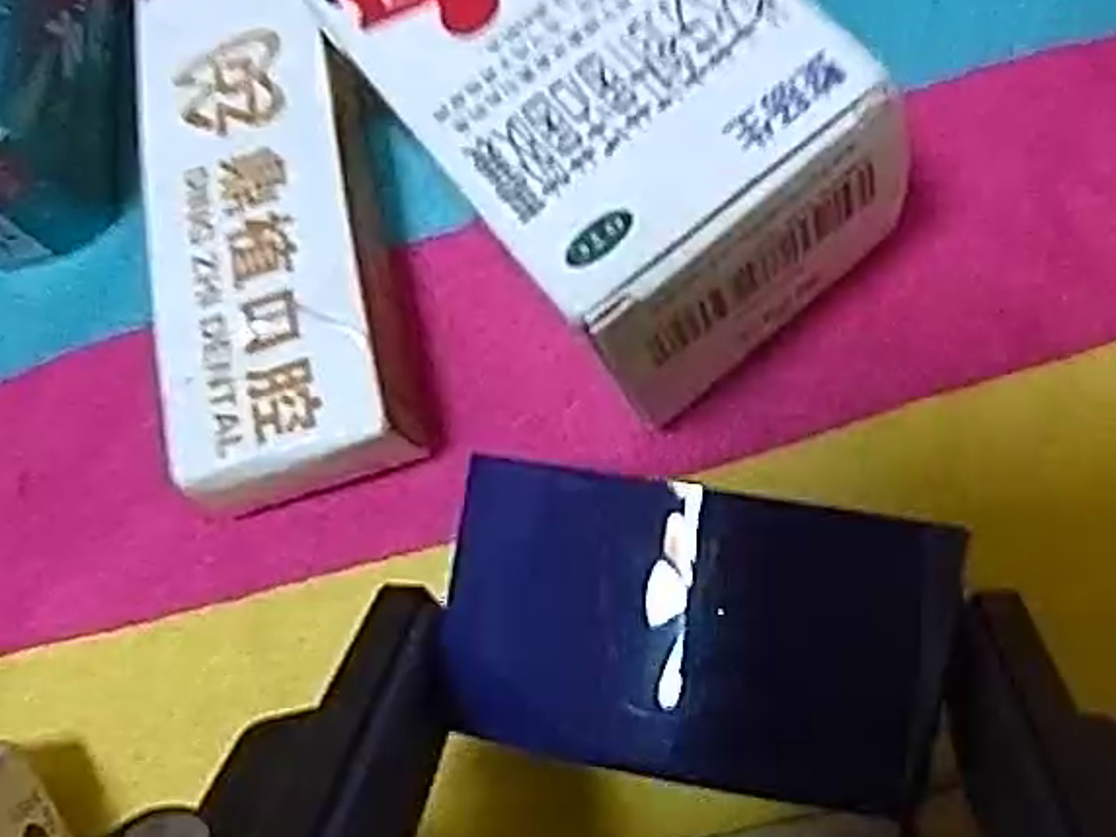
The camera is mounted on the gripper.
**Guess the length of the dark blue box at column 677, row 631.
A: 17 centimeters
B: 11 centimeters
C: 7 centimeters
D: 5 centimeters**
D

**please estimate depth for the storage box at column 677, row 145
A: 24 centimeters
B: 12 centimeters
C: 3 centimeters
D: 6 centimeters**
B

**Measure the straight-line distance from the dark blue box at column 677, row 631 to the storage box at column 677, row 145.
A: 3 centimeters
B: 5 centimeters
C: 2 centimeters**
B

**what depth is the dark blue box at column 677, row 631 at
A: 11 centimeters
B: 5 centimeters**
A

